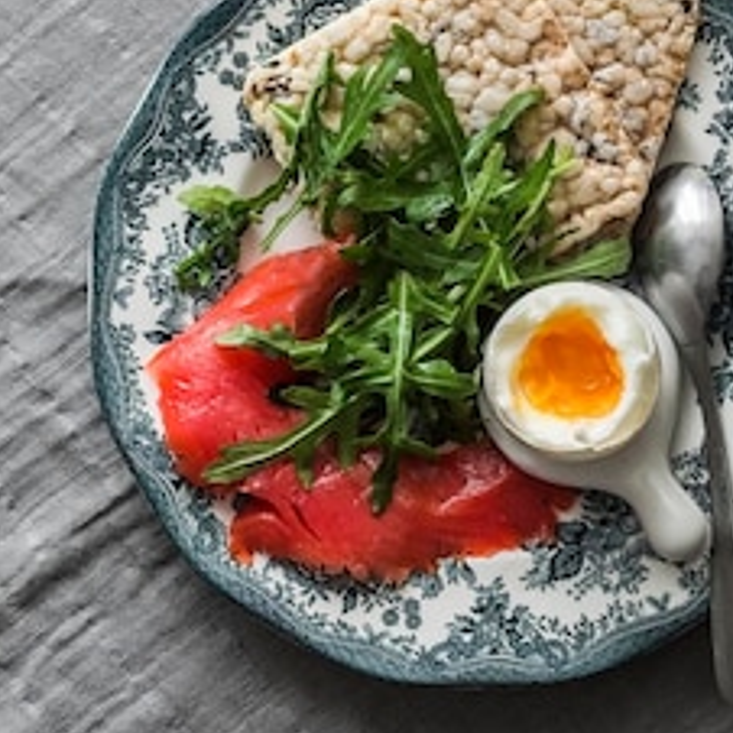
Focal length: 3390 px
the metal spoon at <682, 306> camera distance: 95.5 centimeters
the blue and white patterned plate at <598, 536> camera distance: 96.1 centimeters
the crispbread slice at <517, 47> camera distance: 95.9 centimeters
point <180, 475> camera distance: 96.0 centimeters
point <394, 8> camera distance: 95.8 centimeters
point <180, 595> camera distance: 98.4 centimeters
